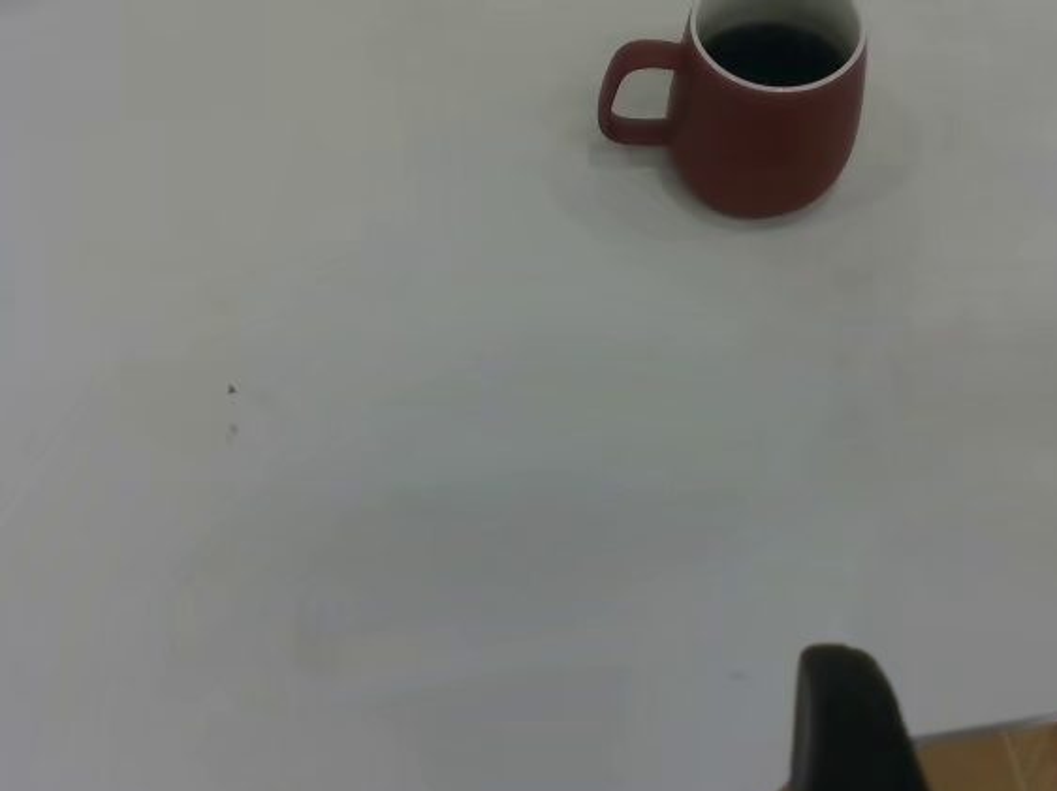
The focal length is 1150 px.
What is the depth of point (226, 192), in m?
0.576
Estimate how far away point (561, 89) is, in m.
0.605
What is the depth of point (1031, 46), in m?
0.617
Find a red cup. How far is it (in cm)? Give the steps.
Position in the image: (758, 149)
Edges: (599, 108), (860, 108)
Size in pixels = 860 - 599 = 261 px
Actual size ≈ 12.3 cm
Distance from the camera = focal length × actual size / size in pixels = 1150 × 12.3 / 261 = 54.2 cm
